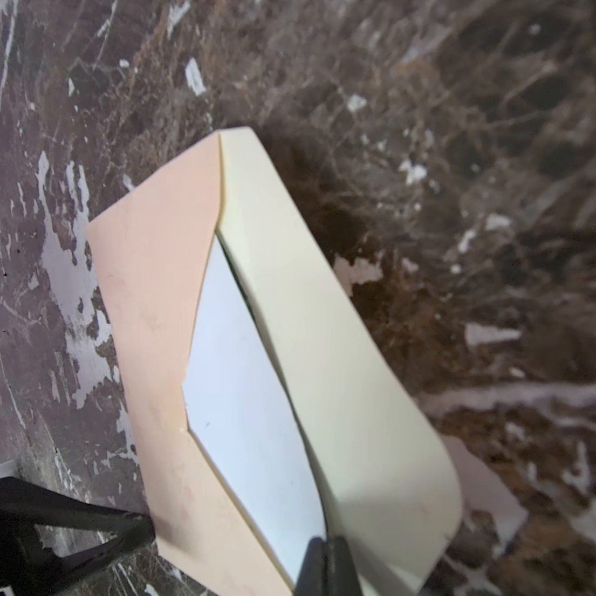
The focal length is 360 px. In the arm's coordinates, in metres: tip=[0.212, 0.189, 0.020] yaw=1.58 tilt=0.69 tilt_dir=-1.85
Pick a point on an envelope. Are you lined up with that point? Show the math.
Envelope: pixel (380, 464)
Going straight down, the gripper lands at: (339, 509)
Error right in the picture ≈ 0.010 m
Error up in the picture ≈ 0.017 m
Picture right, in the arm's axes = (cos(yaw), sin(yaw)) = (cos(1.58), sin(1.58)) = (-0.009, 1.000)
Picture up, in the arm's axes = (-sin(yaw), cos(yaw)) = (-1.000, -0.009)
Move = error right * picture right + error up * picture up = 0.010 * (-0.009, 1.000) + 0.017 * (-1.000, -0.009) = (-0.017, 0.010) m
Target = tip + move = (0.212, 0.189) + (-0.017, 0.010) = (0.195, 0.199) m
Length of the move = sqrt((-0.017)^2 + 0.010^2) = 0.01972 m
Lined up (within 0.02 m)? 0.01972 < 0.02, so yes
